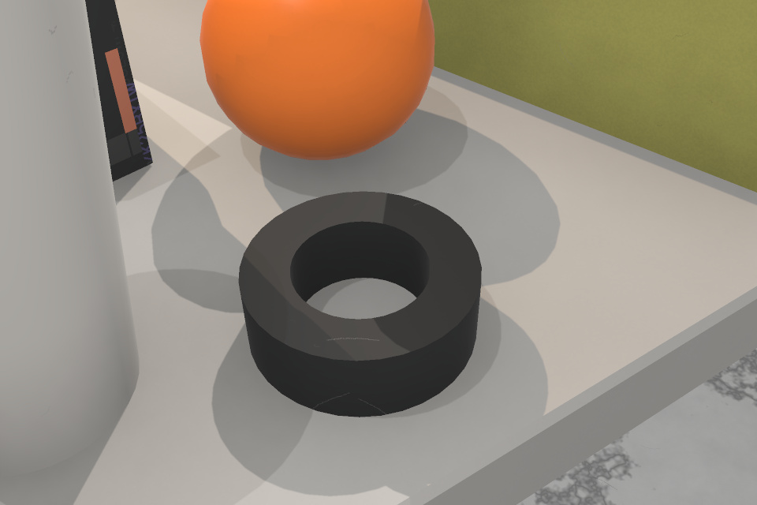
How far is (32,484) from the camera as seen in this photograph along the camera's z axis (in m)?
0.179

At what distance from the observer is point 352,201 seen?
0.704ft

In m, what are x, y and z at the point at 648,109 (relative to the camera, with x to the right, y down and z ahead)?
(0.079, -0.042, 0.253)

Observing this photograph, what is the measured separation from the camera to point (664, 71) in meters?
0.243

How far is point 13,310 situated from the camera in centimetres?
14.8

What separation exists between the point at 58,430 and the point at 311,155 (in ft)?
0.334

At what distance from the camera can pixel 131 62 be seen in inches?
11.89

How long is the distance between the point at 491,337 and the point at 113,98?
0.399 feet

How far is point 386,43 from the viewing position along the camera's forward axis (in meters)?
0.222

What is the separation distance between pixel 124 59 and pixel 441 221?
9.8 centimetres

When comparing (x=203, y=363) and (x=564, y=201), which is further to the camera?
(x=564, y=201)

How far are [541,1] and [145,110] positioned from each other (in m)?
0.129

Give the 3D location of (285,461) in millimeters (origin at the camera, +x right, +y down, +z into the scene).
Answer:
(-20, 44, 182)

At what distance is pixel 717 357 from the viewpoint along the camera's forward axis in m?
0.225

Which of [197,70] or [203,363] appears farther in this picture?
[197,70]

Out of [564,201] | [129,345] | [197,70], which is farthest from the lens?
[197,70]

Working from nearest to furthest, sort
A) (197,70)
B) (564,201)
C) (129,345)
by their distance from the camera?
(129,345) < (564,201) < (197,70)

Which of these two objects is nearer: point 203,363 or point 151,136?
point 203,363

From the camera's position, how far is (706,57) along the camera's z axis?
23.3cm

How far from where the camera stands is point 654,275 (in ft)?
0.725

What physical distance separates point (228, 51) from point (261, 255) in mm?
59

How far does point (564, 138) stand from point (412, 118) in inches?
1.89

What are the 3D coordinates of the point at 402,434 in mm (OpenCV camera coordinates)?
(5, 39, 186)
